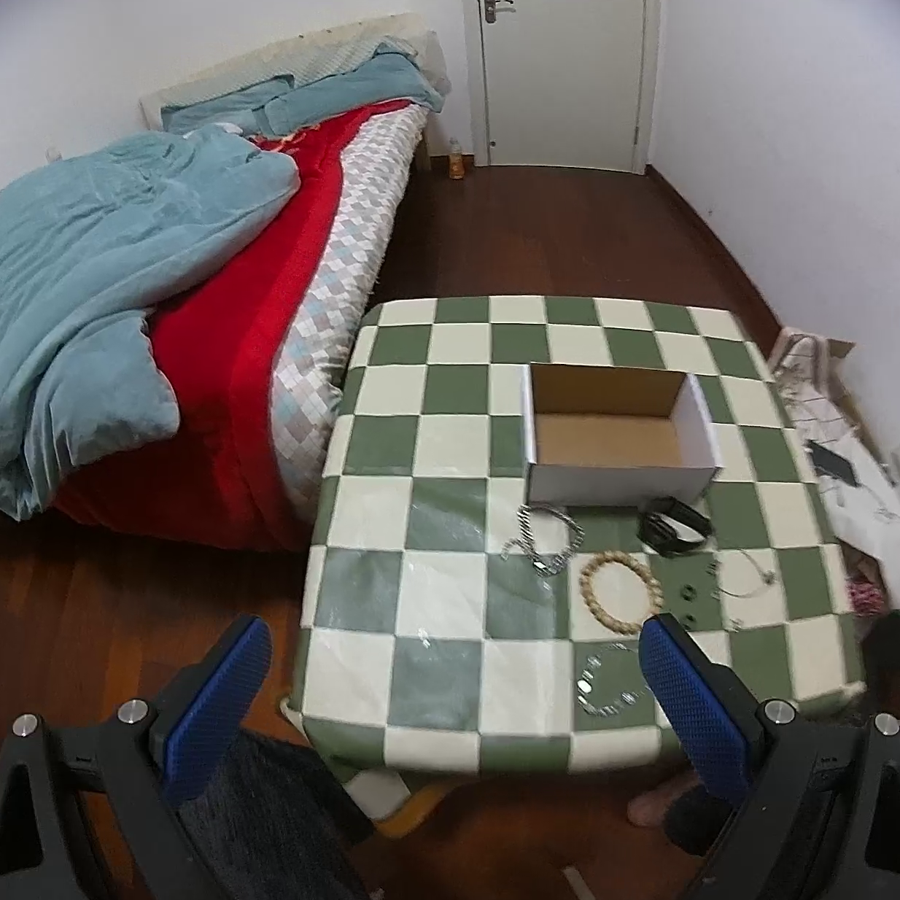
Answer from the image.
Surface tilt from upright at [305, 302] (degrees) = 56°
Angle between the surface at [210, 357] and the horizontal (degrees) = 5°
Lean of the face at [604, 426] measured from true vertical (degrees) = 87°
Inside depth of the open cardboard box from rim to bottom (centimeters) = 6.9cm
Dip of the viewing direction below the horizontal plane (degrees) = 55°
